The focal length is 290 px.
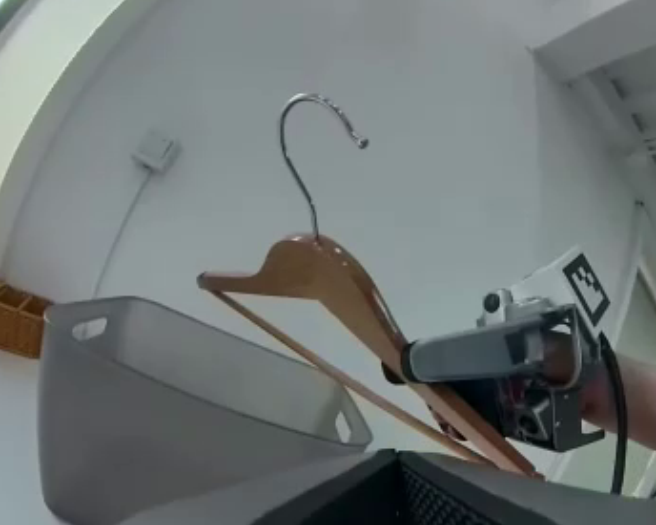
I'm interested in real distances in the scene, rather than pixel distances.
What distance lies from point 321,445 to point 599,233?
1623mm

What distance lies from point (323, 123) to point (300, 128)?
6.4 cm

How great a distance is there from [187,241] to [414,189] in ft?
2.021

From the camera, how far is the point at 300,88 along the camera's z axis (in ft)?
2.466

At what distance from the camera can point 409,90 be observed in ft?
2.695

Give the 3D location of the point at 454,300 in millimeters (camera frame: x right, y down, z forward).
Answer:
(402, 115, 850)

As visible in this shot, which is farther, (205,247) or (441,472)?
(205,247)

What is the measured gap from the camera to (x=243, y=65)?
0.721m

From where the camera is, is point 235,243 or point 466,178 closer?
point 235,243

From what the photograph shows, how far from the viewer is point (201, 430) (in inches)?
8.97

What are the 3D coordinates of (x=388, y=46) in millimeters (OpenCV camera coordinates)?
(153, -682, 809)

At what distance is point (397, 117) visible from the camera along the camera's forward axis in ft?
2.662

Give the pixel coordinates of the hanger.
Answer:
[334, 283]

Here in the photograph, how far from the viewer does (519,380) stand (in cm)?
16.9

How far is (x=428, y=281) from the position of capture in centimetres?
82.8

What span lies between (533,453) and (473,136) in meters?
1.431

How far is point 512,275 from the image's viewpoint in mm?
911

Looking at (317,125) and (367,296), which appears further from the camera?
(317,125)

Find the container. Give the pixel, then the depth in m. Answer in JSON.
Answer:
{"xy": [157, 405], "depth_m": 0.224}
